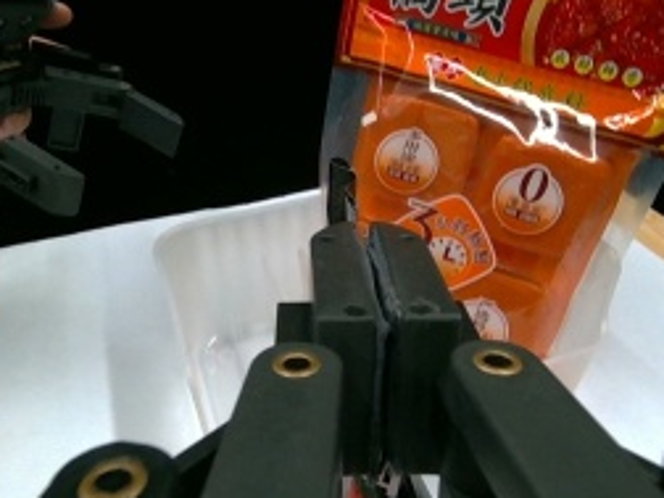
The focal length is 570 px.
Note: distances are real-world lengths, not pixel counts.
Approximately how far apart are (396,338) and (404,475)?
0.073ft

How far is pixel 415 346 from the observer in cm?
7.9

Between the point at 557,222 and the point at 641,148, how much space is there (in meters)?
0.053

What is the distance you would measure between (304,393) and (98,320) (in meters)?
0.378

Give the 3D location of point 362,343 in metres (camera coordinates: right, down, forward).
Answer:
(0.004, 0.013, 0.079)

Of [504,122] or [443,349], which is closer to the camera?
[443,349]

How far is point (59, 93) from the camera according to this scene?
1.019 ft

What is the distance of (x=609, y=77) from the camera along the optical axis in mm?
281

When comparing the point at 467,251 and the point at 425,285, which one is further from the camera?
the point at 467,251

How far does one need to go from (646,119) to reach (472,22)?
3.86 inches

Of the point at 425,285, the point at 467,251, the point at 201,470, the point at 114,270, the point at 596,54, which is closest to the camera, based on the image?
the point at 201,470

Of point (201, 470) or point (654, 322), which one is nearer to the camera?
point (201, 470)

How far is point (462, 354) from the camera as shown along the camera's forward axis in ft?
0.241

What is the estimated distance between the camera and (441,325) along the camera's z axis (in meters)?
0.078

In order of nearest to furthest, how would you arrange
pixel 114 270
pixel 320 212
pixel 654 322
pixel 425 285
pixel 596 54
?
1. pixel 425 285
2. pixel 596 54
3. pixel 320 212
4. pixel 654 322
5. pixel 114 270

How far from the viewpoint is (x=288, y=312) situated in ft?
0.300

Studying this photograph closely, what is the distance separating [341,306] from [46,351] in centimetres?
35.9

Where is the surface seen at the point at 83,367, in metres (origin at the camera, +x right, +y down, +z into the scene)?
(-0.161, 0.077, 0.368)

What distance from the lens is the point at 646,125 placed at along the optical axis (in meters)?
0.281

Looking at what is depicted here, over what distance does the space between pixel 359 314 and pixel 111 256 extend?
0.423 meters

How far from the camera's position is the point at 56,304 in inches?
16.39

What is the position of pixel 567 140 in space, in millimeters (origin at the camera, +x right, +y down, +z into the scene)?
(119, -55, 291)

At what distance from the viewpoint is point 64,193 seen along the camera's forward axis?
249 mm
